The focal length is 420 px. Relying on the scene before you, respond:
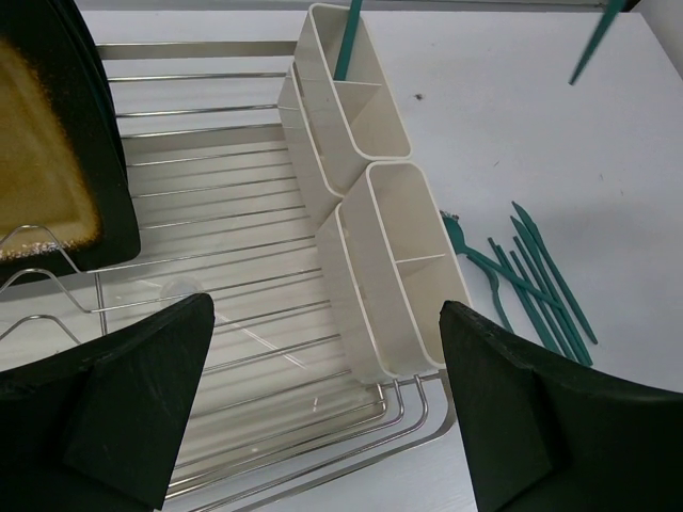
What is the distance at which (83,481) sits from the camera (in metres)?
0.079

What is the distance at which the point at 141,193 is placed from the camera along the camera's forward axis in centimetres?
37.5

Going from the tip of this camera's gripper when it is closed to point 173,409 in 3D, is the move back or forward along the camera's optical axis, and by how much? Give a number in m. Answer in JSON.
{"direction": "back", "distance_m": 0.032}

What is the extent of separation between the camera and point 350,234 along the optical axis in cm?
27.5

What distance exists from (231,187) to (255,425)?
21.7cm

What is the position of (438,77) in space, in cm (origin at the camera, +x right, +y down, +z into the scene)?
(12.8, -24.2, 55.2)

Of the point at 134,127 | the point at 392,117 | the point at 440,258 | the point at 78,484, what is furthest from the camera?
the point at 134,127

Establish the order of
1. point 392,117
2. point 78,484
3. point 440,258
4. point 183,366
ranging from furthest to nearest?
point 392,117, point 440,258, point 183,366, point 78,484

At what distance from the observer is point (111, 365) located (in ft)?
0.283

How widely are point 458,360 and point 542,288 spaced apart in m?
0.406

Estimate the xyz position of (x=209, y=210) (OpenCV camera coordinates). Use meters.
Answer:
(-0.122, -0.046, 0.389)

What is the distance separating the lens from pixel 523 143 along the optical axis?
0.554 metres

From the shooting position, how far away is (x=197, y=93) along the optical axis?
17.48 inches

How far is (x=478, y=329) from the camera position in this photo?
0.109 metres

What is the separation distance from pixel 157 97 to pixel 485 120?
1.304 feet

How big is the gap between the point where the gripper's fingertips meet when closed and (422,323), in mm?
142

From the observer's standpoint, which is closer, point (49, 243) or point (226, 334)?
point (49, 243)

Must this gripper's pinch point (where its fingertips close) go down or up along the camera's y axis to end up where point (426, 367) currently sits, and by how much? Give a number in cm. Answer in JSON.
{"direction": "down", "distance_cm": 4.3}

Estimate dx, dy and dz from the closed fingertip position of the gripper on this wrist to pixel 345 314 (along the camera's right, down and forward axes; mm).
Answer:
(9, 22, 150)

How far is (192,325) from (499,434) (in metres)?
0.092

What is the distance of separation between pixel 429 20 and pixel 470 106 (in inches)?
5.76

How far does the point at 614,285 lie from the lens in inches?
20.24

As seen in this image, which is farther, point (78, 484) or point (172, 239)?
point (172, 239)

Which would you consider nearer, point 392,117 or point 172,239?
point 392,117

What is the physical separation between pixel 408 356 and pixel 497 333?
137 mm

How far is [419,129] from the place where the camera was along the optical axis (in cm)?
51.3

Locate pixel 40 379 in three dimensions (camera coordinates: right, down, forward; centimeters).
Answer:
(-5.3, 2.1, 7.3)
